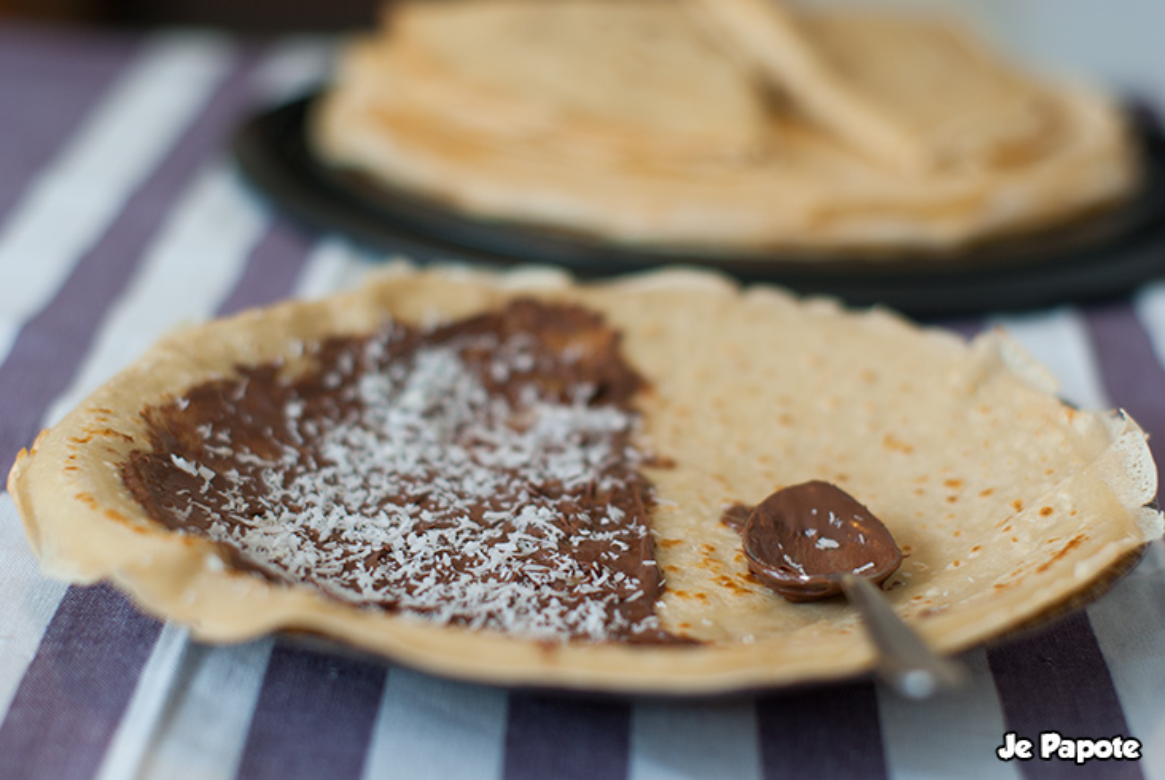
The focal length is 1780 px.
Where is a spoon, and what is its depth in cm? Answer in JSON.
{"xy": [837, 564], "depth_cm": 41.9}
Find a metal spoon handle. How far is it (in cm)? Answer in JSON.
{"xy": [901, 645], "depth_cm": 36.3}
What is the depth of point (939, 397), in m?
0.492
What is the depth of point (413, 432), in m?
0.483
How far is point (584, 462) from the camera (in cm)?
47.8
